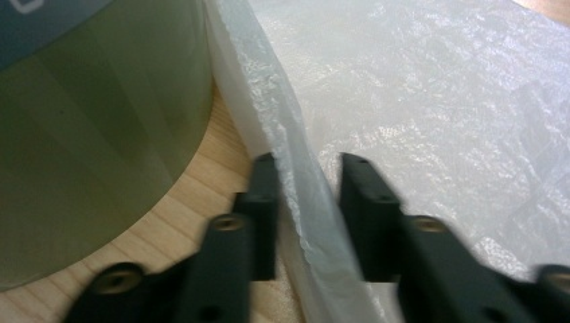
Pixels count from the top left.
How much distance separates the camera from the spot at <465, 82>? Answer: approximately 13.6 centimeters
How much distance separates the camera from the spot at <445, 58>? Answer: approximately 14.8 centimeters
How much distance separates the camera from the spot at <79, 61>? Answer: approximately 6.0 centimeters
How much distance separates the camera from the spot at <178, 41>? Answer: approximately 8.7 centimeters
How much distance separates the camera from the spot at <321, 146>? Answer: approximately 11.0 centimeters
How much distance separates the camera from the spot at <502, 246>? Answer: approximately 9.0 centimeters
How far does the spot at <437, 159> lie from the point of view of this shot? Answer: approximately 10.7 centimeters
